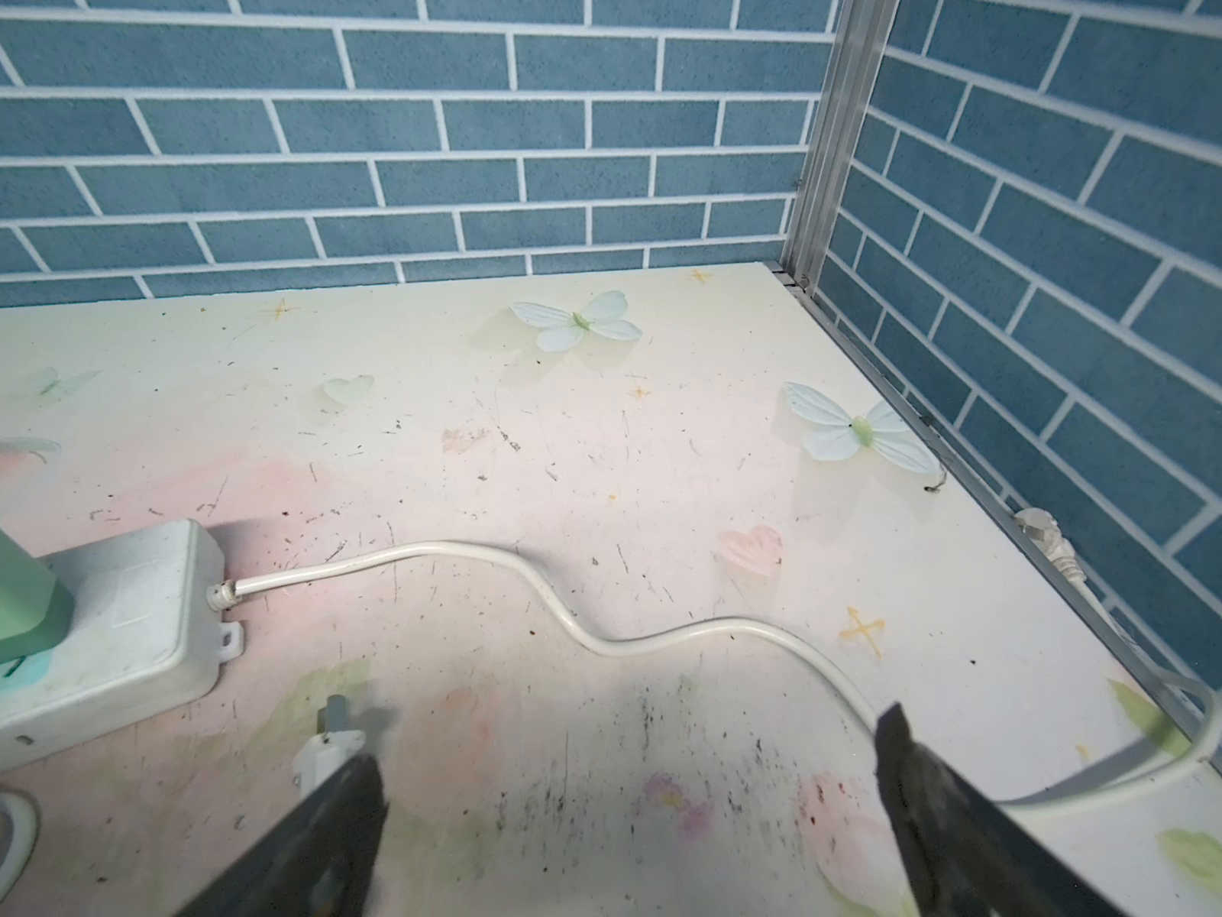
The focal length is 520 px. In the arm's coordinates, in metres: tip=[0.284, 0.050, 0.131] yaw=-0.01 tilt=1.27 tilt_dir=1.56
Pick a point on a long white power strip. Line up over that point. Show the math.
Long white power strip: at (146, 647)
Spot straight below the gripper: (621, 906)
Error right in the image ~ -0.187 m
Error up in the image ~ 0.071 m
Image right, in the arm's axes = (cos(yaw), sin(yaw)) = (cos(-0.01), sin(-0.01)) = (1.000, -0.010)
Image up, in the arm's axes = (-sin(yaw), cos(yaw)) = (0.010, 1.000)
Move = error right * image right + error up * image up = -0.187 * (1.000, -0.010) + 0.071 * (0.010, 1.000) = (-0.186, 0.073) m
New position = tip + move = (0.284, 0.050) + (-0.186, 0.073) = (0.098, 0.123) m
Distance to move = sqrt((-0.186)**2 + 0.073**2) = 0.200 m
Lined up to begin with (within 0.02 m)? 0.200 >= 0.02, so no
